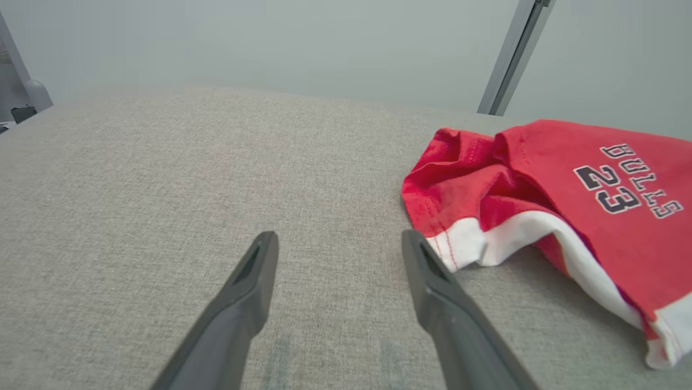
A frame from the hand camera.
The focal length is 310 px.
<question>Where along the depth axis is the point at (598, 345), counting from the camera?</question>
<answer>146 mm from the camera.</answer>
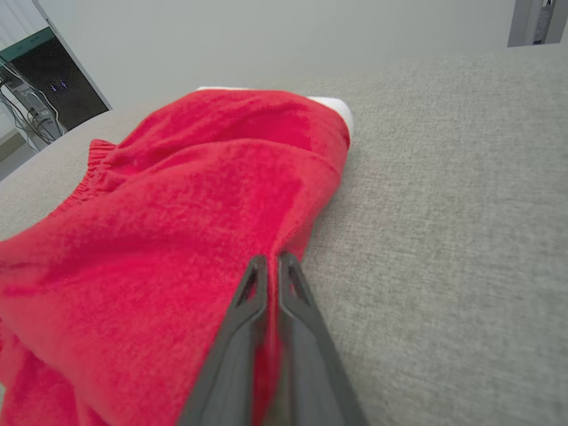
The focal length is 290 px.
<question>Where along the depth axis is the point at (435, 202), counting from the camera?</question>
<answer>119 mm from the camera.</answer>
